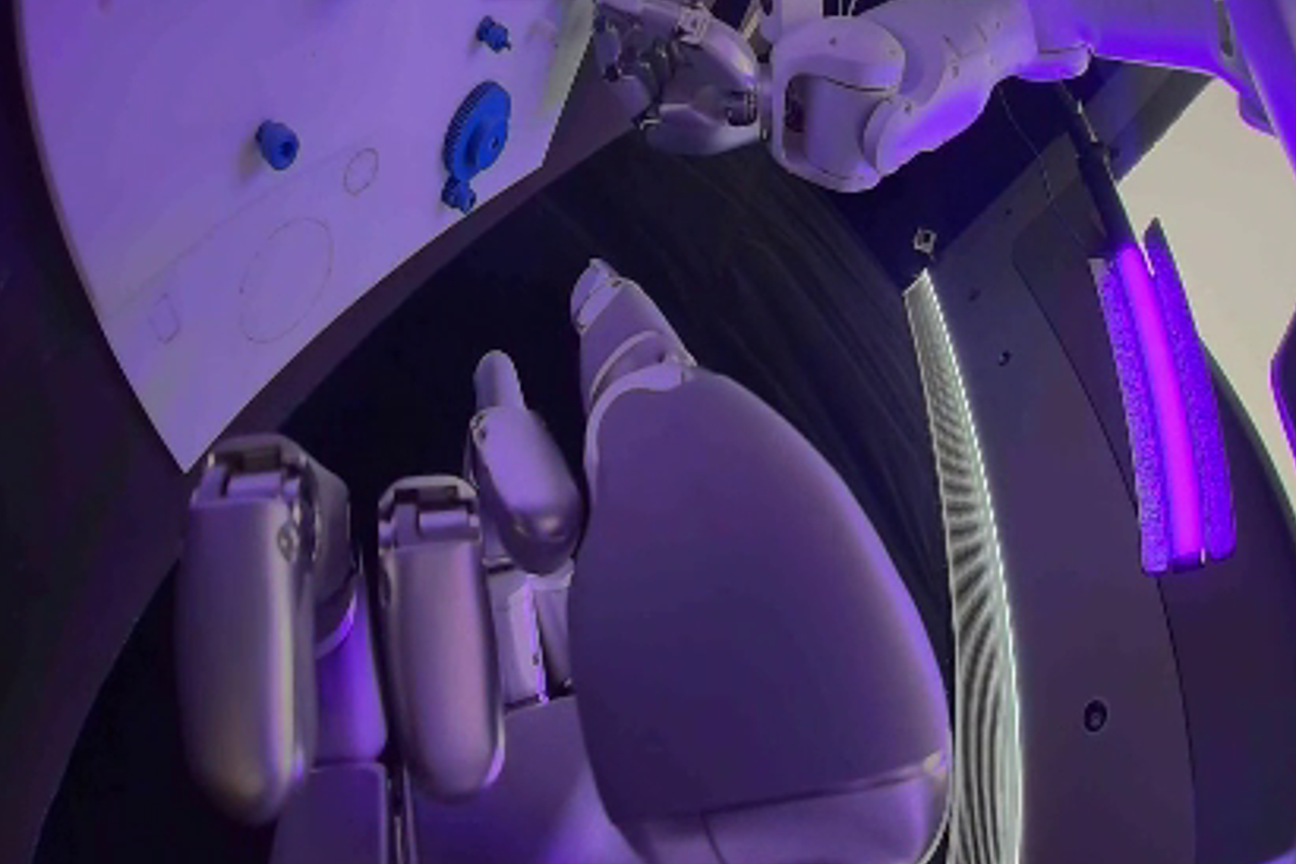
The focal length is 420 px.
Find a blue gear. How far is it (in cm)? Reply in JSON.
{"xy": [480, 127], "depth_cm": 24.9}
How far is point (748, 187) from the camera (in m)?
1.679
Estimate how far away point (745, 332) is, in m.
1.213
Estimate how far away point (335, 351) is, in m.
0.271
